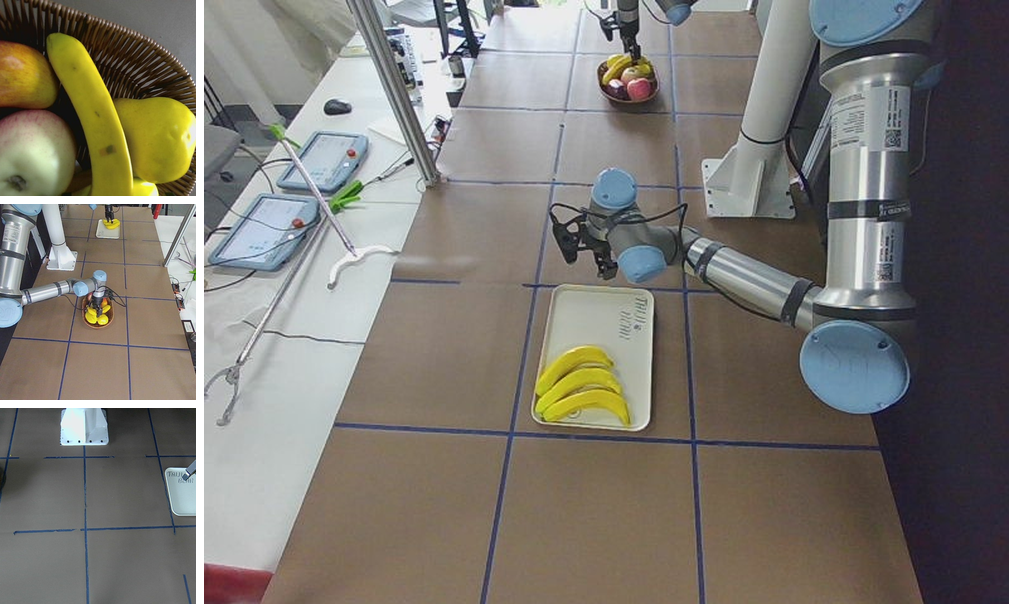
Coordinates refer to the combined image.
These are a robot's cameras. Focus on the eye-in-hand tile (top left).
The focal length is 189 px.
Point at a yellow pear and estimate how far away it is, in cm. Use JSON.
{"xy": [160, 139], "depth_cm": 14.6}
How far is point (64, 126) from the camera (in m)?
0.157
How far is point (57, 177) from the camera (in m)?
0.138
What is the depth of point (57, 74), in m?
0.146
